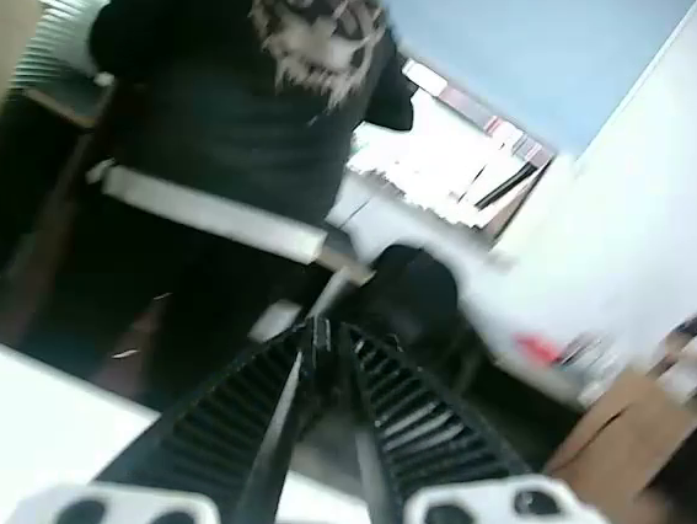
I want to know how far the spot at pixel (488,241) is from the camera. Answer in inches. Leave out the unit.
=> 89.3
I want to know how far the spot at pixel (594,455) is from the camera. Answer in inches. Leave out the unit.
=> 68.5
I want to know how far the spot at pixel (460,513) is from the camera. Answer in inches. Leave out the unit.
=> 2.9
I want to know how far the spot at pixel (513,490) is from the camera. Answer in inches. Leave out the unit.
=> 3.0
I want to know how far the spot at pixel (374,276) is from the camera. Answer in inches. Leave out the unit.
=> 80.2
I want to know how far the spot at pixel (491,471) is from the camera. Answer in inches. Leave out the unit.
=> 3.3
